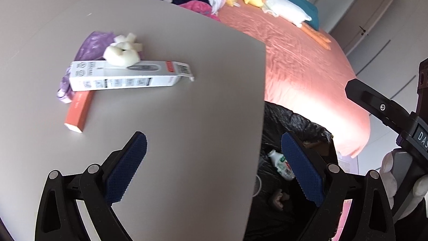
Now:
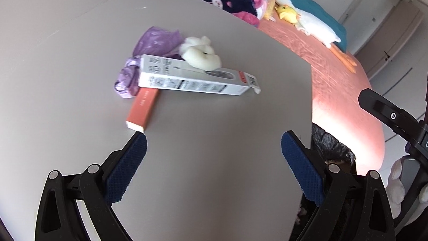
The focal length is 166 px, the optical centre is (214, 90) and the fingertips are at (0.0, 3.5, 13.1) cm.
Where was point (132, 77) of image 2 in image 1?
[69, 83]
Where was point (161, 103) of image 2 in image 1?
[95, 103]
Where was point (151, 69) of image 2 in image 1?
[77, 73]
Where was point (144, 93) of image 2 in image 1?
[78, 96]
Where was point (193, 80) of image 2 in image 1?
[115, 77]
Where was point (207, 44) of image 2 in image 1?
[128, 41]
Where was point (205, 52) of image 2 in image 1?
[124, 49]
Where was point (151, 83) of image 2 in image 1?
[81, 86]
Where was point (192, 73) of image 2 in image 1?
[114, 71]
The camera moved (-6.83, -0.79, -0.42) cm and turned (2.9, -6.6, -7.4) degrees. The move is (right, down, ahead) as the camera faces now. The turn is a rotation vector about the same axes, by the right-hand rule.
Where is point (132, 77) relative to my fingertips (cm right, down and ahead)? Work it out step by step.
Same point in image 1: (69, 83)
Lens distortion: too large to triangulate
Estimated depth ≈ 17.5 cm
Right of the camera ≈ -9.6 cm
Down from the camera ≈ -1.5 cm
Offset = (right, down, depth) - fingertips = (-9.6, -1.5, 17.5) - (0.0, 3.5, 13.1) = (-9.6, -5.0, 4.4) cm
Is that point where the fingertips would close? no
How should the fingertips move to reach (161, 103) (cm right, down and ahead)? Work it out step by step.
Same point in image 1: (95, 103)
Lens distortion: too large to triangulate
Estimated depth ≈ 19.3 cm
Right of the camera ≈ -6.5 cm
Down from the camera ≈ 1.6 cm
Offset = (right, down, depth) - fingertips = (-6.5, 1.6, 19.3) - (0.0, 3.5, 13.1) = (-6.5, -1.9, 6.2) cm
Is that point where the fingertips would close? no
